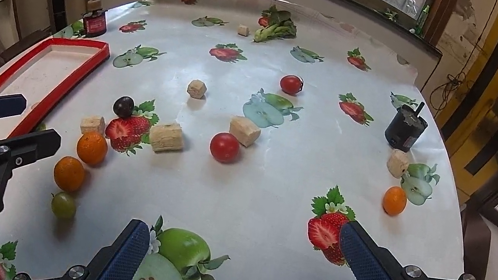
Does a 20 millimetres opening suffice to grasp the tomato at (224, 147) across its width? Answer yes or no.
=> no
What is the Euclidean distance between the small orange at (395, 200) and the tomato at (224, 147)?
=> about 215 millimetres
what is distance of the tomato at (224, 147) to the camera
=> about 248 millimetres
